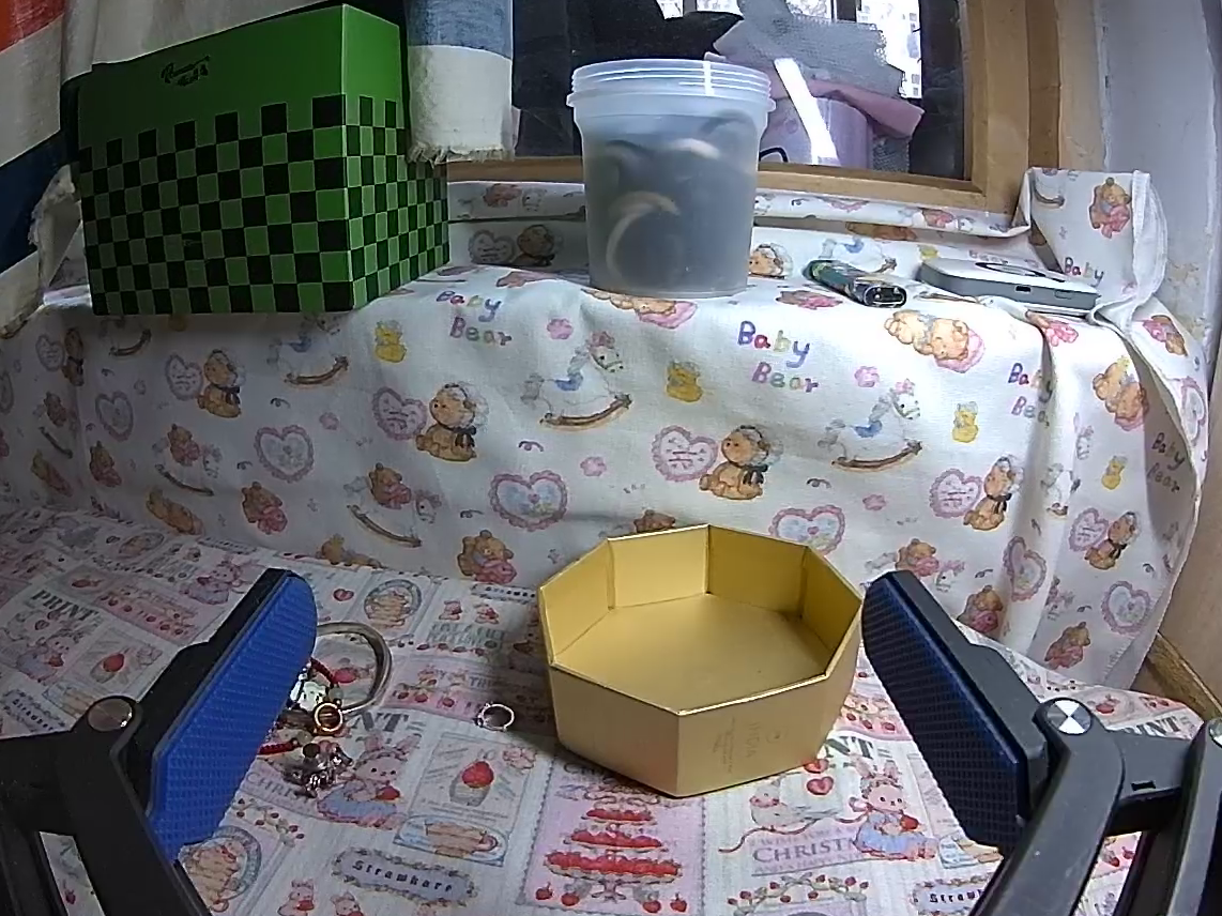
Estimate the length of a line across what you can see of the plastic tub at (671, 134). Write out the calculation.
Physical size: about 7.6 cm
Edge pixels: (585, 179), (755, 179)
Size in pixels = 755 - 585 = 170 px
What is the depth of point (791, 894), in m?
0.141
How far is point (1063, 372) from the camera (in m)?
0.240
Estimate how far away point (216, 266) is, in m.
0.261
